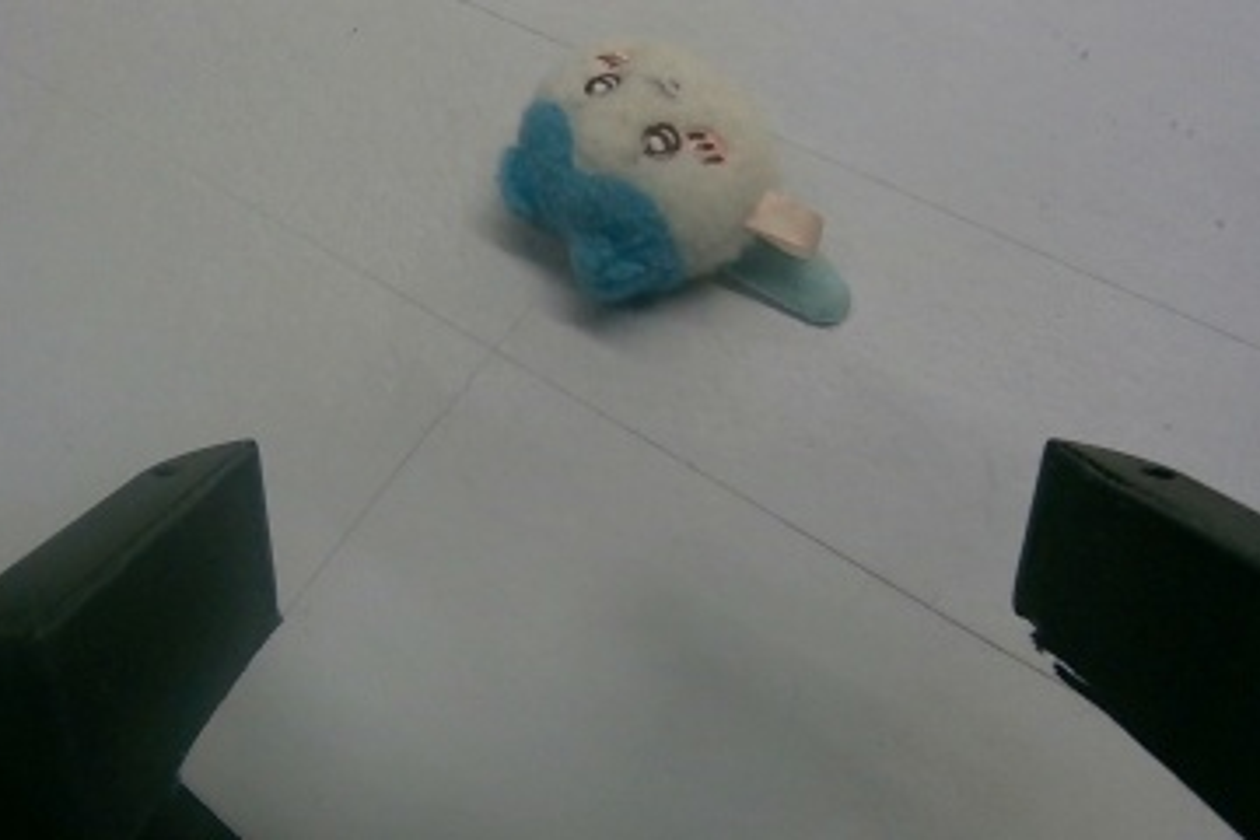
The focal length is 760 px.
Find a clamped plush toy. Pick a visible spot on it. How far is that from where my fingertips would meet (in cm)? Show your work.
Where the fingertips would meet: pixel (632, 463), depth ≈ 11.2 cm
Clamped plush toy: pixel (638, 166), depth ≈ 16.0 cm
Ahead = object depth − fingertip depth = 16.0 − 11.2 = 4.8 cm
Right of the fingertips ≈ 0.5 cm
Down from the fingertips ≈ -6.0 cm
Straight-line distance = √(ahead² + right² + down²) = √(4.8² + 0.5² + (-6.0)²) = 7.7 cm
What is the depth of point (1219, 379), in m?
0.17
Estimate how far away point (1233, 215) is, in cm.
18.5
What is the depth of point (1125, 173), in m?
0.19
